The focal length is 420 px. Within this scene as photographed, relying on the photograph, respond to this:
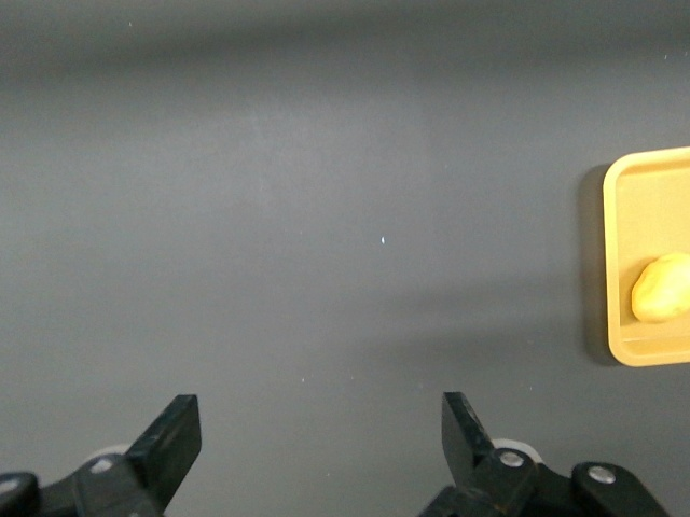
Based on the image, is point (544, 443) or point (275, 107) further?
point (544, 443)

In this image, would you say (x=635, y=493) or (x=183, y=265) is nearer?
(x=635, y=493)

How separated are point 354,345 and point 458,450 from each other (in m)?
0.444

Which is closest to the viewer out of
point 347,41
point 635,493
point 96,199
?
point 635,493

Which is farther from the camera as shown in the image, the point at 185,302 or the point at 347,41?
the point at 185,302

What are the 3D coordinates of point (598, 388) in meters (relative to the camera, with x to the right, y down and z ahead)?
(0.339, 0.170, 0.561)

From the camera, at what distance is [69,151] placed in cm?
54.7

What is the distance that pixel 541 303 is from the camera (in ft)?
1.799

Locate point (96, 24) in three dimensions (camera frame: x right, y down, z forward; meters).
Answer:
(-0.319, -0.303, 0.525)

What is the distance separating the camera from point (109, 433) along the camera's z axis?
1.975 feet

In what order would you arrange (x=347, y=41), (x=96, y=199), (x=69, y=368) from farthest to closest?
(x=69, y=368) > (x=96, y=199) > (x=347, y=41)

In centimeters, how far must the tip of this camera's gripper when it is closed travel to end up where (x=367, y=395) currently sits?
43.2

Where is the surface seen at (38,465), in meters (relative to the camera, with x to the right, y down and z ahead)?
(-0.459, 0.300, 0.614)

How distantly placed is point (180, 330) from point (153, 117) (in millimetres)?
284

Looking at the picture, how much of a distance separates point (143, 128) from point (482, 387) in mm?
566

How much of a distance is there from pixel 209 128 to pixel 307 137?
0.418 feet

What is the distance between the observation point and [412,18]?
1.668 ft

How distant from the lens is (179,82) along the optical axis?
0.530 meters

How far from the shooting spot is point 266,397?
58.4 cm

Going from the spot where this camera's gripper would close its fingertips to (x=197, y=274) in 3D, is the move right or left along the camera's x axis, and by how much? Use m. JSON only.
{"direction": "left", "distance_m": 0.193}

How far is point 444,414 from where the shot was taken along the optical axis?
146mm

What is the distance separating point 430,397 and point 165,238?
16.54 inches

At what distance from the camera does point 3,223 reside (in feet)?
1.853

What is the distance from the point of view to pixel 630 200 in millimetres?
520

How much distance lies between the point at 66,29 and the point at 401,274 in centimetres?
53.0

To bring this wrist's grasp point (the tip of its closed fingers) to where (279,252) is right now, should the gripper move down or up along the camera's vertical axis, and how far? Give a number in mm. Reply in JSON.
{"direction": "up", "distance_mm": 76}

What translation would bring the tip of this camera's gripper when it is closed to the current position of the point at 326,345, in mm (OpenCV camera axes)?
(-20, 50, 405)
